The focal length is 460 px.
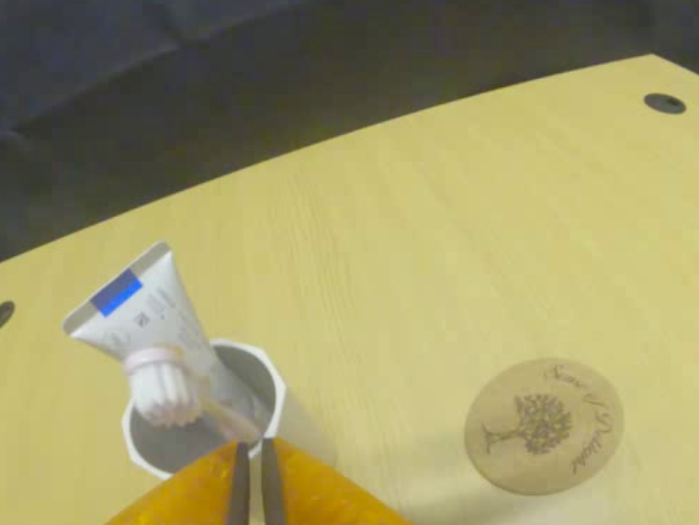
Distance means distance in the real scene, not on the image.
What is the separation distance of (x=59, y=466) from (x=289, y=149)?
474mm

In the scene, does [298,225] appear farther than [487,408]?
Yes

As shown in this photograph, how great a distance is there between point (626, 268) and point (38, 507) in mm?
483

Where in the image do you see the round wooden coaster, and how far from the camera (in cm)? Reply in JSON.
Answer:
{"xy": [544, 425], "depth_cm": 22.8}

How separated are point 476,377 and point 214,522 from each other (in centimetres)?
21.2

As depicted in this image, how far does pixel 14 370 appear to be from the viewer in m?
0.354

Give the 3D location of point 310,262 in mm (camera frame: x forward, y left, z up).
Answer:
(389, 34, 0)

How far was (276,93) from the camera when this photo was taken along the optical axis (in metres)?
0.489

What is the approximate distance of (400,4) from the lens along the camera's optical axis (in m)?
0.433

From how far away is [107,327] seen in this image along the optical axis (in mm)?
131

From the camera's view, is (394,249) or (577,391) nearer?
(577,391)

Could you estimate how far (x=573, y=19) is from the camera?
1.570 ft

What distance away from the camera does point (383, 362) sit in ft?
0.968

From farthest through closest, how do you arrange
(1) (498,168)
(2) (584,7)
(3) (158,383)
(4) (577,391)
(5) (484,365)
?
(2) (584,7), (1) (498,168), (5) (484,365), (4) (577,391), (3) (158,383)

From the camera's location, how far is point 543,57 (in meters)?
0.519

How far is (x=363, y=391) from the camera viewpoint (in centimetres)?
28.1

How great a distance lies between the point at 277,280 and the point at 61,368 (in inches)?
8.95

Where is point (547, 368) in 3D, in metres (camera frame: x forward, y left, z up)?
(0.257, -0.126, -0.073)
